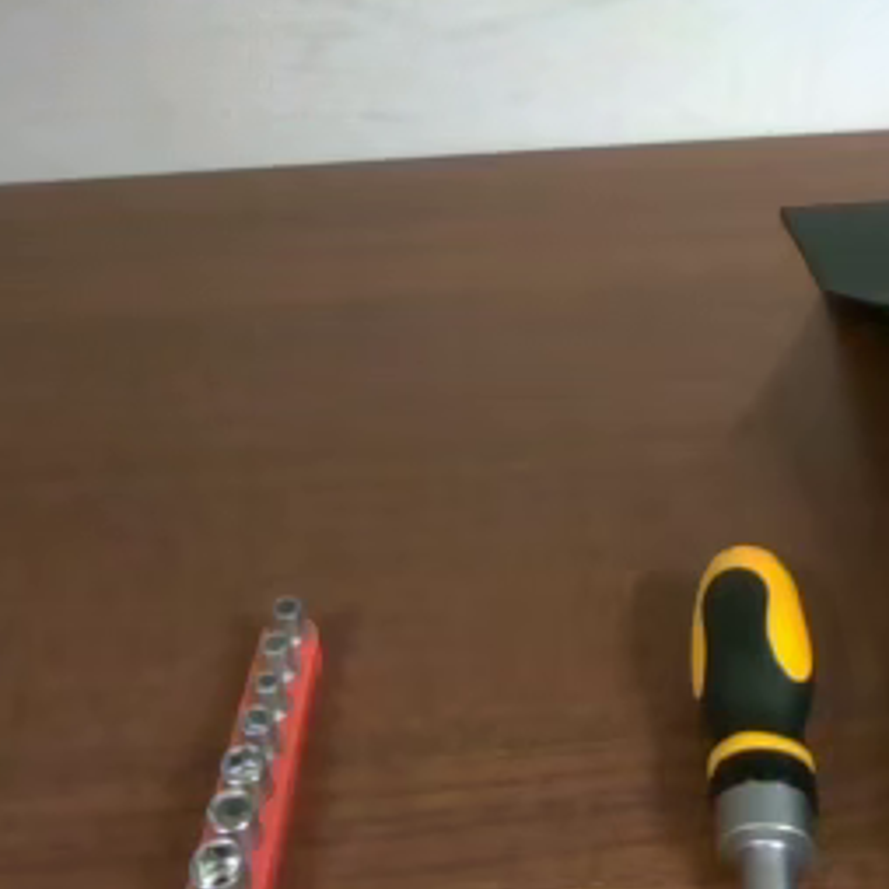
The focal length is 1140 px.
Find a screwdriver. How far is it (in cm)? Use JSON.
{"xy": [750, 621], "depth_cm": 28.8}
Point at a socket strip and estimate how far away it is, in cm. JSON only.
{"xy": [260, 841], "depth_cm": 25.3}
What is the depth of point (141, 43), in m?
0.58
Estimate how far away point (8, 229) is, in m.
0.57
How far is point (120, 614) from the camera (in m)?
0.34
